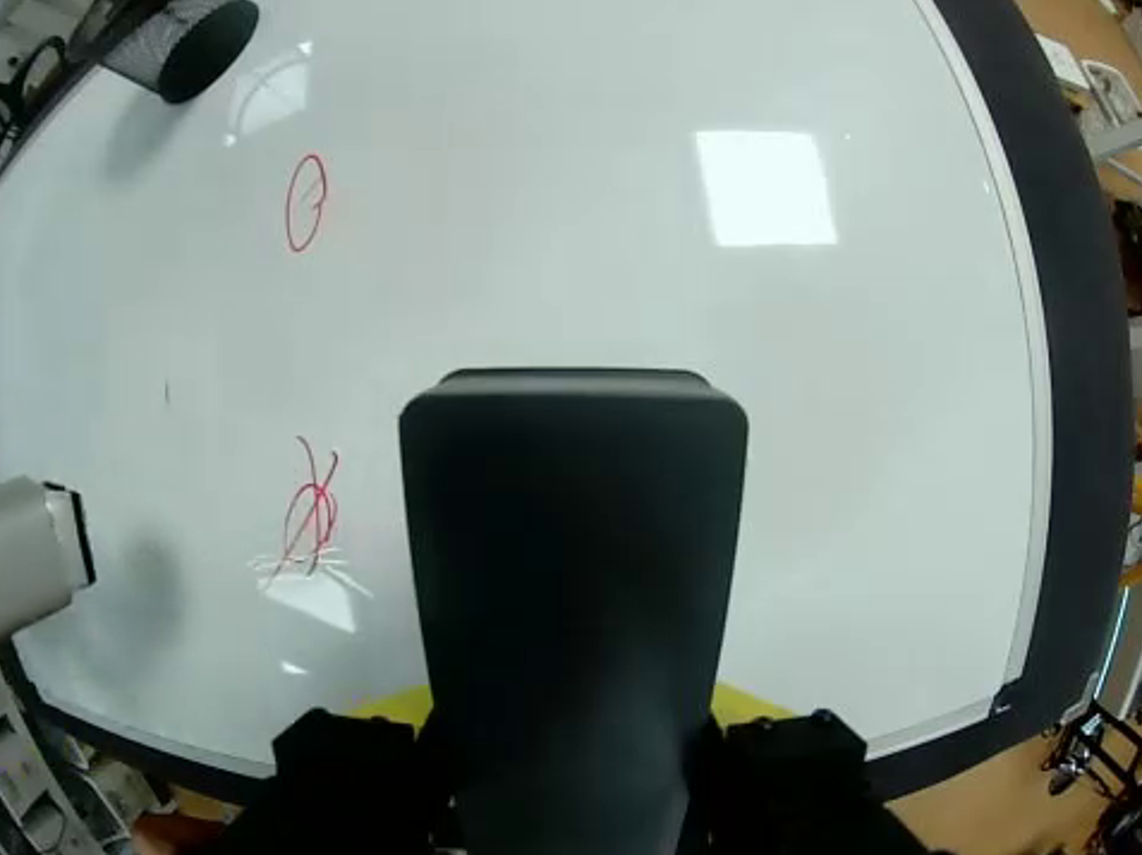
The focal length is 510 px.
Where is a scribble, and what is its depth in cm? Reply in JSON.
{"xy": [310, 520], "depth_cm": 20.8}
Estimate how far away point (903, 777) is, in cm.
21.3
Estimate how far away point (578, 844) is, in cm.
9.6
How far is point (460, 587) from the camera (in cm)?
7.7
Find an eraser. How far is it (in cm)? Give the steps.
Position in the image: (571, 611)
Edge pixels: (420, 625), (724, 625)
Size in pixels = 724 - 420 = 304 px
Actual size: about 5.1 cm
Distance = focal length * actual size / size in pixels = 510 * 5.1 / 304 = 8.6 cm
